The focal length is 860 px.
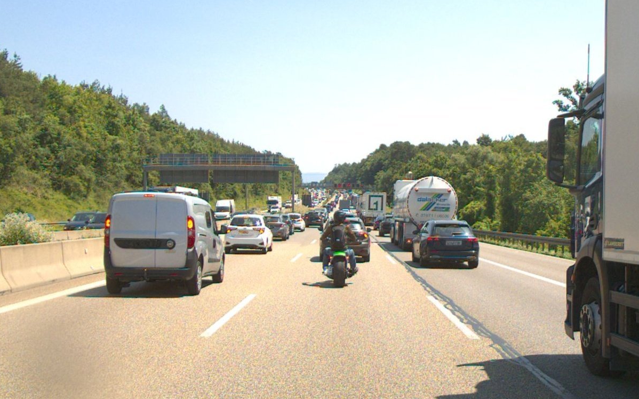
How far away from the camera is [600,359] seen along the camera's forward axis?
27.5ft

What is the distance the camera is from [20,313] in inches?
533

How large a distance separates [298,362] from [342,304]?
619 cm

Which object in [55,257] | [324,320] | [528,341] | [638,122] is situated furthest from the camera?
[55,257]

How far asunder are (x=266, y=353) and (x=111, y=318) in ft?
14.0

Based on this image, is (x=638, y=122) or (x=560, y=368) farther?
(x=560, y=368)

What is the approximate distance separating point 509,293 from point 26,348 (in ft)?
34.5

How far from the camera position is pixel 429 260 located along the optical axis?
27434 mm

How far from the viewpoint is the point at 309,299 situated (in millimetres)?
16067

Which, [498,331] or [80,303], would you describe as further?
[80,303]

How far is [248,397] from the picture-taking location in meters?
7.28

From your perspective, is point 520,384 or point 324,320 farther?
point 324,320

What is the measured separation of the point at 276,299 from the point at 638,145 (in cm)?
976

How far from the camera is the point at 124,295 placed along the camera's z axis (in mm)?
16347

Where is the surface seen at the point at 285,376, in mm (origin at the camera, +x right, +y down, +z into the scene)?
(-324, 1616, 8227)

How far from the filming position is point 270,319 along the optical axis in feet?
42.1

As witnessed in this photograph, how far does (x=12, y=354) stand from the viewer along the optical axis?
9551 mm

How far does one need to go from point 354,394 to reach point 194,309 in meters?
7.18

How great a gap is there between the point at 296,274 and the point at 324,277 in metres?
1.15

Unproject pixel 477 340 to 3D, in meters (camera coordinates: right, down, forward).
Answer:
(2.01, 1.70, 10.80)

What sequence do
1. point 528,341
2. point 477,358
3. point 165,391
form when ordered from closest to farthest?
point 165,391, point 477,358, point 528,341

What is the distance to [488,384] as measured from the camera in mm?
7844

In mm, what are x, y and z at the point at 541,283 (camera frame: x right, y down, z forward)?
(5436, 1966, 20832)
